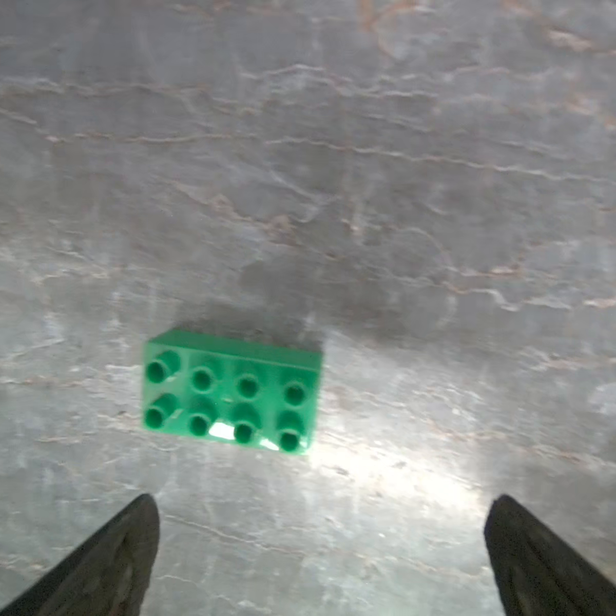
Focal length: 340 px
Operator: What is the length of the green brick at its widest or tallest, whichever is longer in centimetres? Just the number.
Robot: 6.0
